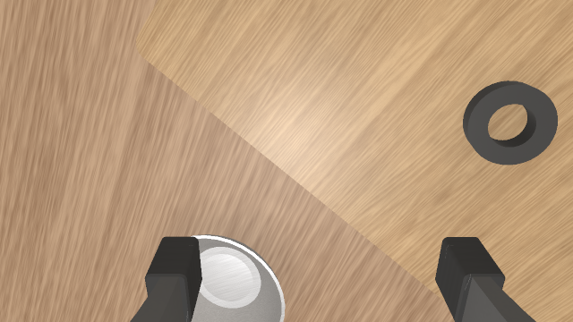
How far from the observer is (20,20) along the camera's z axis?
1.231ft

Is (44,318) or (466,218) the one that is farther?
(44,318)

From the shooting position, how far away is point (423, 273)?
14.93 inches

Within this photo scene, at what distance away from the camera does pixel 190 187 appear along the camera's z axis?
15.62 inches

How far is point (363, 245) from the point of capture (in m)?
0.38

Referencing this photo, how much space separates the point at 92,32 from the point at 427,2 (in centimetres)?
27.5

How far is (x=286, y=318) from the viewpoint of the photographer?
424 millimetres

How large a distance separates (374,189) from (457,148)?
73mm

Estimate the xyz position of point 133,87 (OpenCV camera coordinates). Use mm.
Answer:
(-134, -65, 375)

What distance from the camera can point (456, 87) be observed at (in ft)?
1.06

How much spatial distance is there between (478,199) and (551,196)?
0.05 metres

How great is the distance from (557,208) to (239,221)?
266 mm

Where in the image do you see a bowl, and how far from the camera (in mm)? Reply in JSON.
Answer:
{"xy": [235, 283], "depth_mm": 417}

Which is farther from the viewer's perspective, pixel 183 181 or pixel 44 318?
pixel 44 318

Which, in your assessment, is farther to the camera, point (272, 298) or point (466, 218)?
point (272, 298)

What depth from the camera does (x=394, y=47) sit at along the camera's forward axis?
12.74 inches

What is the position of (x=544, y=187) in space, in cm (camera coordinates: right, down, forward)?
(20.3, 2.1, 33.6)

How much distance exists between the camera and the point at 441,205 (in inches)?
14.02
